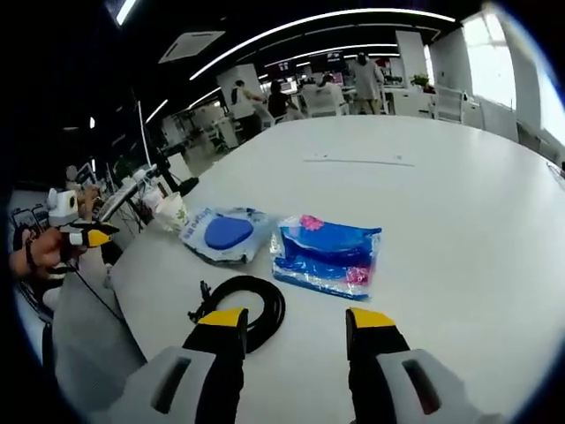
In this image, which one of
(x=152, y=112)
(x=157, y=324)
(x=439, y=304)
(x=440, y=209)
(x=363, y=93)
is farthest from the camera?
(x=152, y=112)

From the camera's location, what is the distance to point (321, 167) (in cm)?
44.4

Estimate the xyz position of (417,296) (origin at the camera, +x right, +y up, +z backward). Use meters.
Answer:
(0.141, -0.085, -0.164)

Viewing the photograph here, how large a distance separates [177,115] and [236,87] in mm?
2382

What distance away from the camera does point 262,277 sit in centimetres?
24.5

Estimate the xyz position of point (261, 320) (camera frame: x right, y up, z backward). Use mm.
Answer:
(-34, -111, -187)

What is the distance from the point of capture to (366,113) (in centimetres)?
228.1

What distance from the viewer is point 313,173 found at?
429 mm

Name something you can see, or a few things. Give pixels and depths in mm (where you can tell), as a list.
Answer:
- pad packet [225, 234]: 318 mm
- cup [172, 210]: 344 mm
- cable [252, 300]
- blue packet [327, 254]: 226 mm

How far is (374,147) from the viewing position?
1.550ft

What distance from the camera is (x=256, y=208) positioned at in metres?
0.381

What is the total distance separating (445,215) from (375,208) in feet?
0.418

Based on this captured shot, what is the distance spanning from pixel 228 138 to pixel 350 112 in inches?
101.97

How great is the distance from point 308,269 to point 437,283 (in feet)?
0.546

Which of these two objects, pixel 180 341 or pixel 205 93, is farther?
pixel 205 93

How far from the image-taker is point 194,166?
358.3cm

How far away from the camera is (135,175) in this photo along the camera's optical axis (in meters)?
0.319

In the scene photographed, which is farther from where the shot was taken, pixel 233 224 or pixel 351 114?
pixel 351 114
